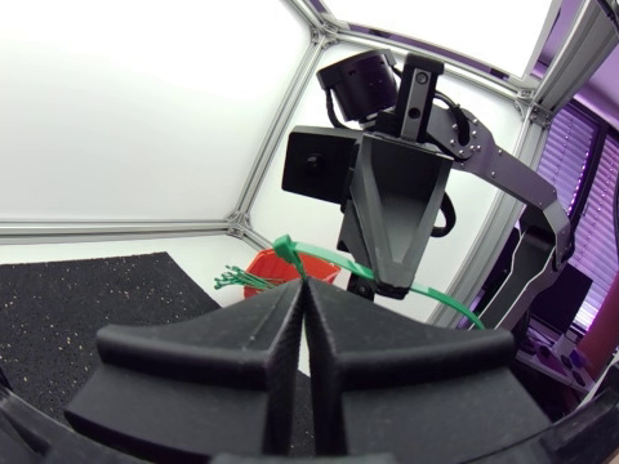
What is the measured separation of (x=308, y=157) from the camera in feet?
0.609

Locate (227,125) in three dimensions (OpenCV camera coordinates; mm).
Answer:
(-235, -302, 774)

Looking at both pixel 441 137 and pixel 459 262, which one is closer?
pixel 441 137

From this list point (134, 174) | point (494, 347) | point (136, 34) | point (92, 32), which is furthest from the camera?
point (134, 174)

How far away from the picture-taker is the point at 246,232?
0.969 metres

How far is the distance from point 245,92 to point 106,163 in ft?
1.428

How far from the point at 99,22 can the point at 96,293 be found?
1.627ft

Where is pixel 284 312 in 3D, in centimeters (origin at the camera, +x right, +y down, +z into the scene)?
(-0.6, 2.0, 6.9)

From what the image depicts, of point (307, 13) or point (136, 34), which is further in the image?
point (307, 13)

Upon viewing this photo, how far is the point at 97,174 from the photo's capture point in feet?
1.682

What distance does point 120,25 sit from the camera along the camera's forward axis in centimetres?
36.5

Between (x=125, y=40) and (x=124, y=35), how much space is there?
1.2cm

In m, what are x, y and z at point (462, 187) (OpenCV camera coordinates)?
(0.413, -0.114, 0.707)

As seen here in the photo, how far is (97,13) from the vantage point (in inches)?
12.19

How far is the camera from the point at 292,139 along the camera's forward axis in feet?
0.600

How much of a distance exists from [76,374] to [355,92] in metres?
0.447

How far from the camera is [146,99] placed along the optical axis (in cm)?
52.3

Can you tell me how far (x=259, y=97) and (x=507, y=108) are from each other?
73.6 cm

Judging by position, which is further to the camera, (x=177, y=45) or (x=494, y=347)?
(x=177, y=45)

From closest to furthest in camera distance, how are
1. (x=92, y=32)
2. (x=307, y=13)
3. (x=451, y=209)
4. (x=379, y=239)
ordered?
(x=379, y=239)
(x=451, y=209)
(x=92, y=32)
(x=307, y=13)

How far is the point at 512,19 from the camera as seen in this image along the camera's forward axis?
369 millimetres

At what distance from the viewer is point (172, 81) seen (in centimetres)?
55.1

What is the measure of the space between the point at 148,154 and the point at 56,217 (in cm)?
27.5
